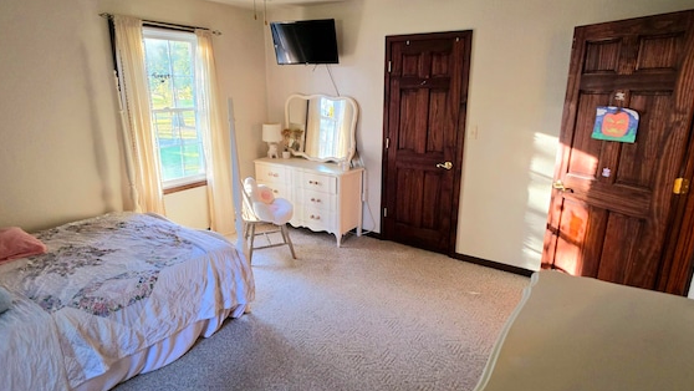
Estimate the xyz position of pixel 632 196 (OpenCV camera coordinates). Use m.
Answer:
(1.85, 0.01, 2.57)

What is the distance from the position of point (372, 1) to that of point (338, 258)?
8.25ft

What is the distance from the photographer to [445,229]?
3908 millimetres

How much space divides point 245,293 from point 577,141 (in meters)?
2.59

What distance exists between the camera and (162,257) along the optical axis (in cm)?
250

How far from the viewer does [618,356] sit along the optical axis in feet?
3.13

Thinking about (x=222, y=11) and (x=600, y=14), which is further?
(x=222, y=11)

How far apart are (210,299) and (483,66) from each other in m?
2.85

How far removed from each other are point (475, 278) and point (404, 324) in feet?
3.39

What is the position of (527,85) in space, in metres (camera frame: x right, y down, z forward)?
(1.46, -0.89, 3.23)

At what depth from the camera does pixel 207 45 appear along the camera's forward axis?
3932 millimetres

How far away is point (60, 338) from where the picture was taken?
188cm

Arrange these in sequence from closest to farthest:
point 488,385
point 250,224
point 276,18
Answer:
point 488,385 → point 250,224 → point 276,18

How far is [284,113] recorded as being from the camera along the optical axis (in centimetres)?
479

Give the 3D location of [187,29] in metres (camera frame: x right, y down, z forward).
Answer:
(-1.52, -1.58, 3.78)

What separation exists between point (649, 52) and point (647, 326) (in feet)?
6.93

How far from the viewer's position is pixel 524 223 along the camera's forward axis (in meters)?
3.45

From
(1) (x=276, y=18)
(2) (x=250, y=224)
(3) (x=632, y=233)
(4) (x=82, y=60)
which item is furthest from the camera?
(1) (x=276, y=18)

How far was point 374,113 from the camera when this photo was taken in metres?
4.12

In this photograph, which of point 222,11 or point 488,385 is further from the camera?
point 222,11

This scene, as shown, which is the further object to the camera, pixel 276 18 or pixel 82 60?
pixel 276 18

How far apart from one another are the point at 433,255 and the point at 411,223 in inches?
16.2

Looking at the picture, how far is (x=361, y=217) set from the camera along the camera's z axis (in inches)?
174
